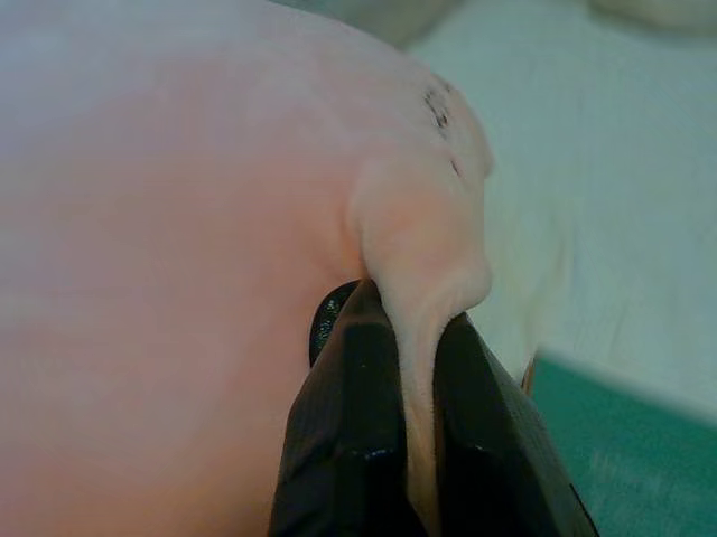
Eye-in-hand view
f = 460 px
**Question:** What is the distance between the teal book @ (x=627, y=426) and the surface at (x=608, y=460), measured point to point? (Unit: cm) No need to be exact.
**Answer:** 2

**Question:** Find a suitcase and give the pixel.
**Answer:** Not in this picture.

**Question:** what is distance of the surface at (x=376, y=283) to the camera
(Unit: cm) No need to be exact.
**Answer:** 8

